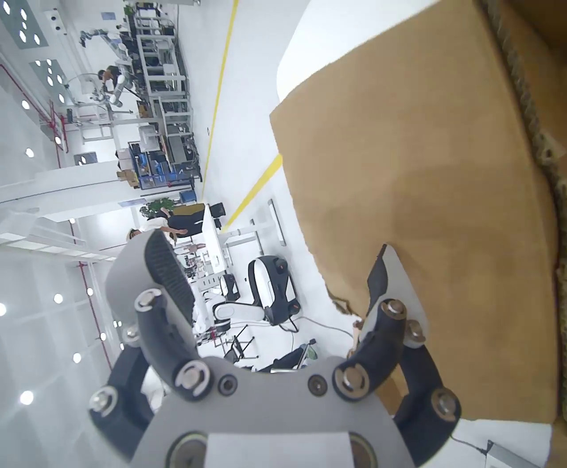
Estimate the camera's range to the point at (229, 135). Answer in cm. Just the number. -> 268.8
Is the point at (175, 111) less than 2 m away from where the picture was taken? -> nope
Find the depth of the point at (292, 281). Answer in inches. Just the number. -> 84.8
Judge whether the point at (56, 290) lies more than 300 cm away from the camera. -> yep
